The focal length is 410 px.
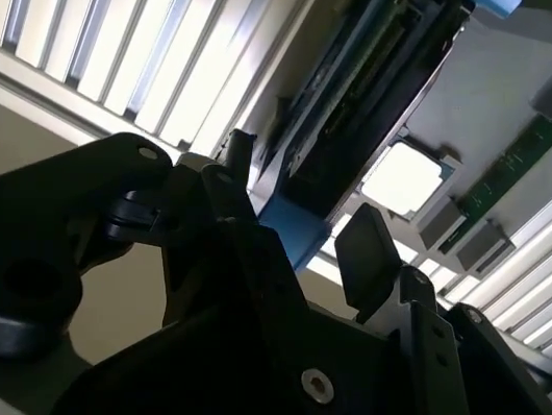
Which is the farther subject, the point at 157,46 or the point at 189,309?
the point at 157,46

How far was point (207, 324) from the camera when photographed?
7.3cm

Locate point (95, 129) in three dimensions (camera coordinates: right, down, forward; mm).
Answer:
(-125, -54, 287)

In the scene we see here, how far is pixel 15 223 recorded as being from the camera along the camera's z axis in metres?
0.068

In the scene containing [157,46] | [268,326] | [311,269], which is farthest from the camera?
[311,269]

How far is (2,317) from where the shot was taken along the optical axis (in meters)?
0.055

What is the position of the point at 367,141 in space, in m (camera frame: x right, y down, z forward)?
(0.026, -0.019, 0.116)

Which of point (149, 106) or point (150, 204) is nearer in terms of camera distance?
point (150, 204)

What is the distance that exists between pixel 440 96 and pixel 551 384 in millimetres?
322

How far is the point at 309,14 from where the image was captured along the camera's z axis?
0.238 m

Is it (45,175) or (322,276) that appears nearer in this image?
(45,175)

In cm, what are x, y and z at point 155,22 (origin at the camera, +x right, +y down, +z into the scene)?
(-7.2, -11.1, 24.7)

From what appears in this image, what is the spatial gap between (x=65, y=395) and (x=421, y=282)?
0.301 ft

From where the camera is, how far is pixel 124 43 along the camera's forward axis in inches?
10.00

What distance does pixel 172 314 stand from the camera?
9.5cm

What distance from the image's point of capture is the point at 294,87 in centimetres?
25.8

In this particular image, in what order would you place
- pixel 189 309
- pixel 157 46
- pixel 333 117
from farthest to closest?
pixel 157 46 > pixel 333 117 > pixel 189 309

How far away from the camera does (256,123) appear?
27.0cm

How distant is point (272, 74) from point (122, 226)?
0.187 m

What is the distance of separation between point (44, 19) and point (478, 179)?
0.967ft

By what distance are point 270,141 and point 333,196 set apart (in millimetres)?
145

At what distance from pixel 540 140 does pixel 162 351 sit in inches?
10.26

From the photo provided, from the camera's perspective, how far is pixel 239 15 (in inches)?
9.54
